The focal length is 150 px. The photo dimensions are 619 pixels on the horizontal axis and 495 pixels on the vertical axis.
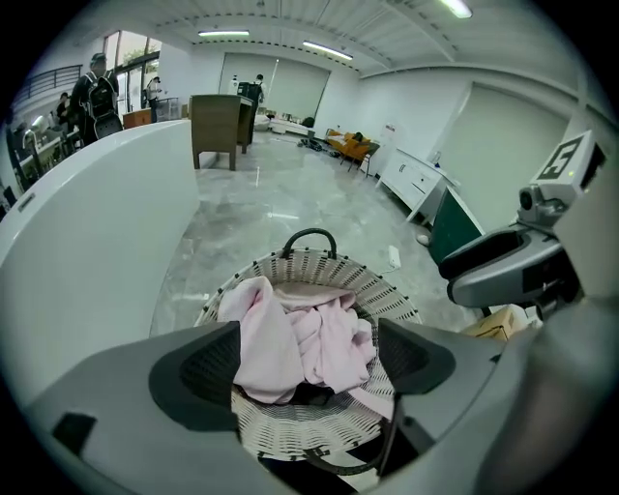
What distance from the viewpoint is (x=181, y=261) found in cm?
57.8

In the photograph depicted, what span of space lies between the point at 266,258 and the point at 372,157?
344.7cm

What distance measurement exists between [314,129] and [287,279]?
584.3cm

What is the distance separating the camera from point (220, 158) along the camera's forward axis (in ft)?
4.98

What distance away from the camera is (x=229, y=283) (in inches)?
9.14

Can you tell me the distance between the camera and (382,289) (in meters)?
0.33

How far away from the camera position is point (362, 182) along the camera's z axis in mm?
2329

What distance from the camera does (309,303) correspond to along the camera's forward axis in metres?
0.33

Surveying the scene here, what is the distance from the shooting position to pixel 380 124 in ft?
8.75

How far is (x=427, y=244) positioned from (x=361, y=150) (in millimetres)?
2305

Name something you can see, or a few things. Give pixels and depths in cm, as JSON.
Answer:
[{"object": "dark handle", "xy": [310, 231], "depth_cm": 27.3}, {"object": "cloth", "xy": [289, 338], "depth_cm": 23.8}]

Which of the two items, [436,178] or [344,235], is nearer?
[344,235]

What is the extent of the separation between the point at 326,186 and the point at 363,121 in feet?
11.43

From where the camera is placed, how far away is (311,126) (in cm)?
427.9

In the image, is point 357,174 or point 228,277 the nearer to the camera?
point 228,277

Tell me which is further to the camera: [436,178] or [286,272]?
[436,178]

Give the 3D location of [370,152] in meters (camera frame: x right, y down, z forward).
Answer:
(1.149, -1.888, 2.442)

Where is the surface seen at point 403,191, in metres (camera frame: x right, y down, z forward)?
(1.345, -0.835, 1.863)
